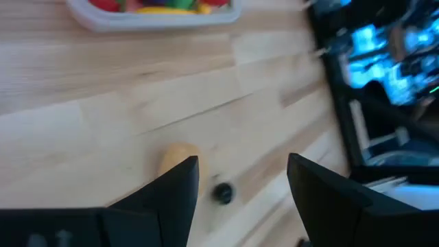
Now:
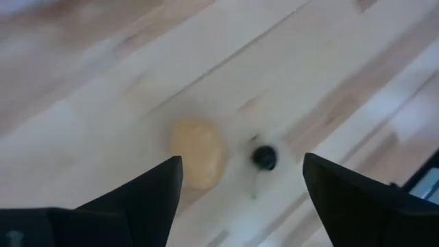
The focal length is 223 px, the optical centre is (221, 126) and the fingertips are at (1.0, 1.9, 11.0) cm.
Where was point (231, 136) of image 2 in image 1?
[201, 170]
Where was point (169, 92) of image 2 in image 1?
[162, 122]
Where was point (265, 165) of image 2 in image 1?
[223, 198]
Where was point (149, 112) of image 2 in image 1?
[143, 133]
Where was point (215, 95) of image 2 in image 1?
[194, 134]
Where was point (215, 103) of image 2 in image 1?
[193, 140]
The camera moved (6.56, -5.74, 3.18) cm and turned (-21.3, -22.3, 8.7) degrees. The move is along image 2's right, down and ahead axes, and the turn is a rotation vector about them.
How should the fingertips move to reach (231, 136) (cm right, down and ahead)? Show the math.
Same point in image 1: (201, 170)
Lens distortion: small
Without the rotation = (201, 170) rotated by (21.3, 22.3, -8.7) degrees = (291, 81)
Parallax in x = 291 - 231 = 60 px
Pixels from centre = 291 - 221 = 70 px
Depth = (focal length * move right - pixels from centre * move ahead) / parallax = (223 * 6.56 - 70 * 3.18) / 60 = (1462.88 - 222.6) / 60 = 1240.28 / 60 = 20.7 cm
Right of the camera = (x - centre x) * depth / focal length = (231 - 221) * 20.7 / 223 = 0.9 cm
Down from the camera = (y - centre y) * depth / focal length = (136 - 126) * 20.7 / 223 = 0.9 cm
From the fingertips = (right, down, depth) - fingertips = (0.9, 0.9, 20.7) - (1.0, 1.9, 11.0) = (-0.1, -1.0, 9.7) cm
If I closed now, would that point be between the fingertips? no
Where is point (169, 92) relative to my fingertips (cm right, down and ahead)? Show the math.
Same point in image 1: (162, 122)
Lens distortion: small
Without the rotation = (162, 122) rotated by (21.3, 22.3, -8.7) degrees = (243, 38)
Parallax in x = 243 - 169 = 74 px
Pixels from centre = 243 - 221 = 22 px
Depth = (focal length * move right - pixels from centre * move ahead) / parallax = (223 * 6.56 - 22 * 3.18) / 74 = (1462.88 - 69.96) / 74 = 1392.92 / 74 = 18.8 cm
Right of the camera = (x - centre x) * depth / focal length = (169 - 221) * 18.8 / 223 = -4.4 cm
Down from the camera = (y - centre y) * depth / focal length = (92 - 126) * 18.8 / 223 = -2.9 cm
From the fingertips = (right, down, depth) - fingertips = (-4.4, -2.9, 18.8) - (1.0, 1.9, 11.0) = (-5.4, -4.8, 7.8) cm
If I closed now, would that point be between the fingertips? no
